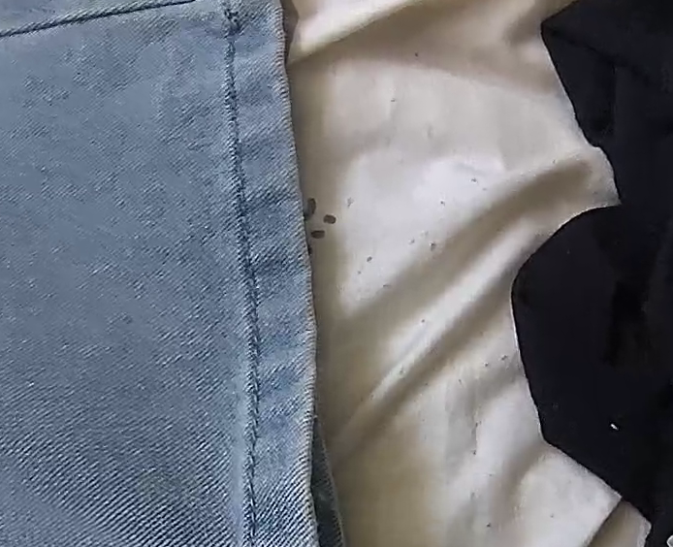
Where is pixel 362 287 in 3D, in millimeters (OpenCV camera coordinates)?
(7, 4, 193)

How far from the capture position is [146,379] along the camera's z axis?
6.81 inches

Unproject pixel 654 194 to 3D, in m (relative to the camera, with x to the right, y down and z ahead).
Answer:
(0.089, -0.025, 0.190)

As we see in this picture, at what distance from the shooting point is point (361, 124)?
201mm

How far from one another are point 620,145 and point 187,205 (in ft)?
0.399

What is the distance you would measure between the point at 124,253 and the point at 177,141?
3.4cm

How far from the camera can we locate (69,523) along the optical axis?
0.150 m

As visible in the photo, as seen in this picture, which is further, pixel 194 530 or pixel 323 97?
pixel 323 97

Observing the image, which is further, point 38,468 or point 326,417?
point 326,417

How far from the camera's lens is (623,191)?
196mm

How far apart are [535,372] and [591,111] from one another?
0.079 metres

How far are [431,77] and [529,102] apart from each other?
0.030 metres

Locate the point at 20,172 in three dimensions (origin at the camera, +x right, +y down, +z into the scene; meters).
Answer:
(-0.089, -0.032, 0.192)

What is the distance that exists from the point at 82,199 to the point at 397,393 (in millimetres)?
101

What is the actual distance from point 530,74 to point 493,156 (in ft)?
0.099

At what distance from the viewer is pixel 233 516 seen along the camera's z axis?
150 mm

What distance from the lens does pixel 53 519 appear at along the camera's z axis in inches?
5.92

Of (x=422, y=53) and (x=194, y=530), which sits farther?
(x=422, y=53)

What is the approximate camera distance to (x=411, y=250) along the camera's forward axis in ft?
0.633

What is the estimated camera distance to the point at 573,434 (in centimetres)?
18.7

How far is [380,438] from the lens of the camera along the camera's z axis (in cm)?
18.9
